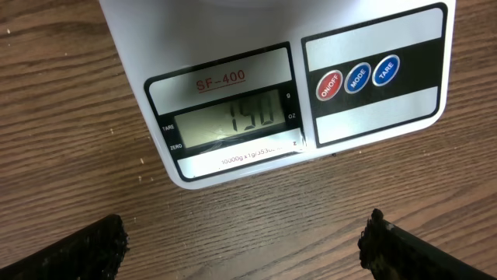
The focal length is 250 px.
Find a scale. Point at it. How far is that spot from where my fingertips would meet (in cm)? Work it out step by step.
Where the fingertips would meet: pixel (247, 230), depth: about 9.5 cm
Scale: pixel (276, 82), depth: about 11.8 cm
Ahead = object depth - fingertip depth = 11.8 - 9.5 = 2.3 cm
Right of the fingertips: about 1.4 cm
Down from the fingertips: about -6.1 cm
Total distance = sqrt(ahead^2 + right^2 + down^2) = sqrt(2.3^2 + 1.4^2 + (-6.1)^2) = 6.7 cm
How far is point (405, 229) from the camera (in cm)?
17.2
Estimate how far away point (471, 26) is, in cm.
13.8
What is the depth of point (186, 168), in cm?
13.1
